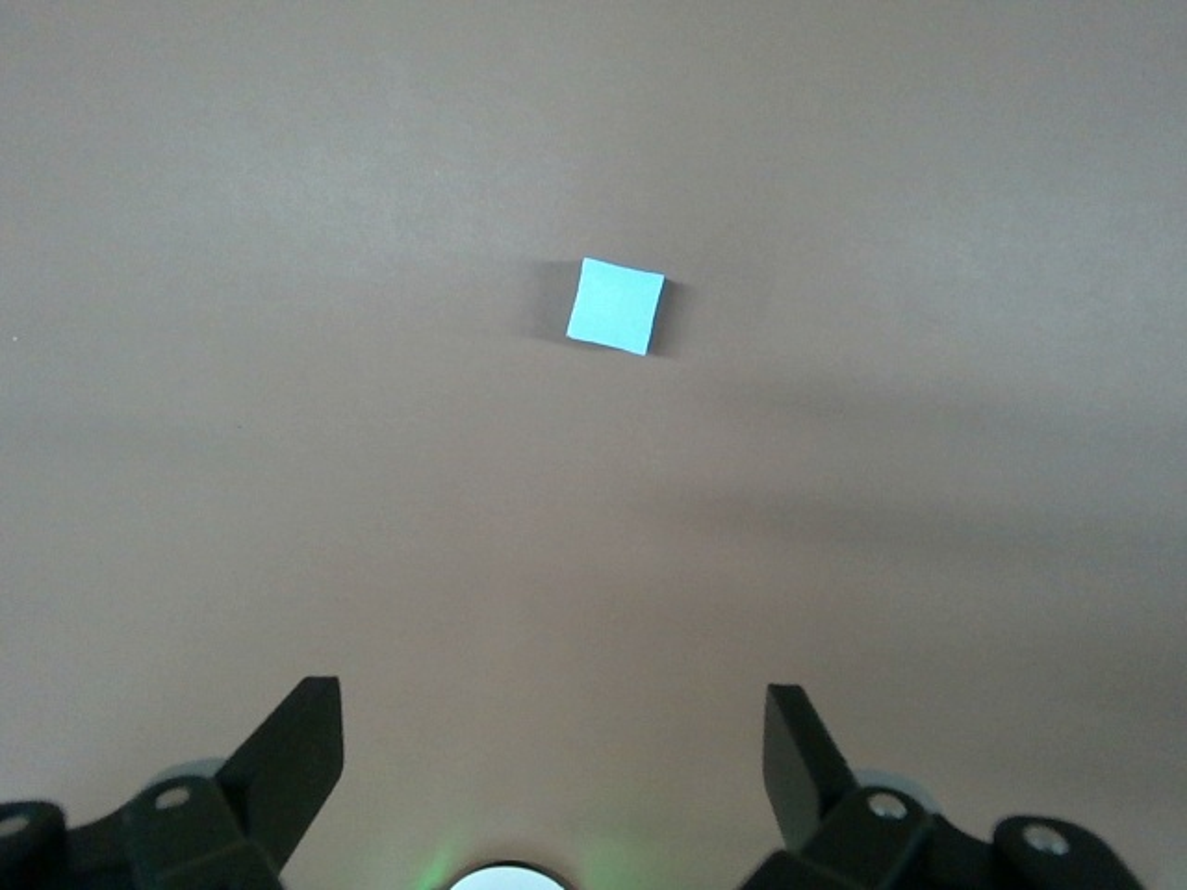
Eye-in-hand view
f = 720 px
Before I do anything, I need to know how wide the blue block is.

56 millimetres

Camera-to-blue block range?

518 millimetres

